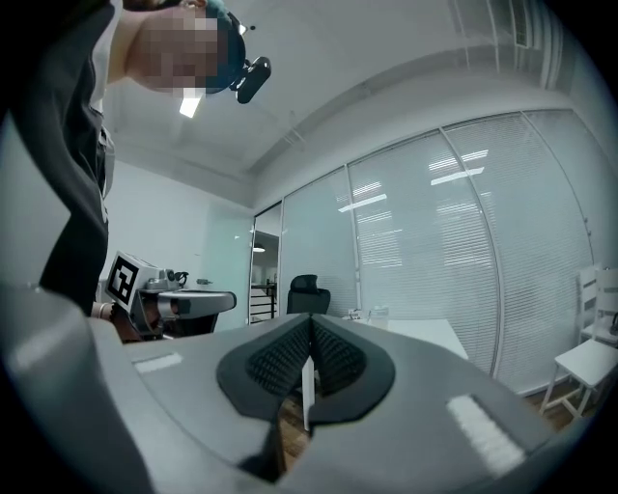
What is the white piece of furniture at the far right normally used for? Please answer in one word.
Sitting
How much farther away does the spot at column 409, row 278 sit than the point at column 378, row 314? I need it in m.
0.35
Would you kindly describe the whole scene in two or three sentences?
The view looks out over a grey gripper with dark textured fingers into a bright room with white walls and a white ceiling. Large glass panels, some with blinds, line the room, and a table and chairs stand near them. A person wearing dark clothing and a head-mounted device leans in at the upper left, with the face blurred out.
what's the gap in depth from the spot at column 328, row 189 to the spot at column 199, row 219
I need it in m.
0.32
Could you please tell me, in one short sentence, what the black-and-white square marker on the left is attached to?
The marker is on a white block mounted on a gripper-like device.
